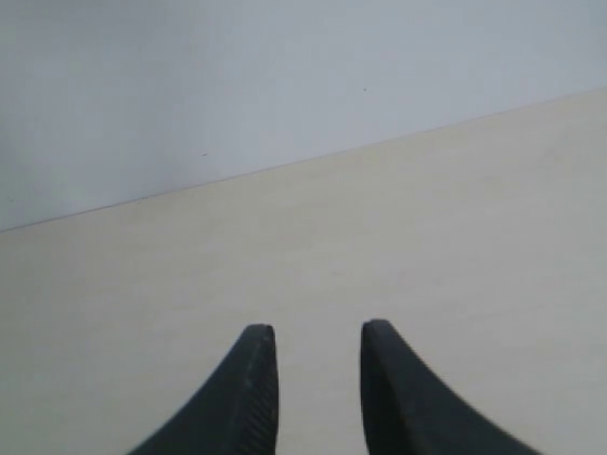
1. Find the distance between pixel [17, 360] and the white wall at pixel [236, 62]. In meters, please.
0.374 meters
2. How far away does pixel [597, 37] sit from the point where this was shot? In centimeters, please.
60.5 centimeters
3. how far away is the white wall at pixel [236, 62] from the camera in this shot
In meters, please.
0.570 meters
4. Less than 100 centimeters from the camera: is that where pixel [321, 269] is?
yes
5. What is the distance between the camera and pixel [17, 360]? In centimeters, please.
54.0 centimeters
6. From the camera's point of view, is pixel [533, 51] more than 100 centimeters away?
no
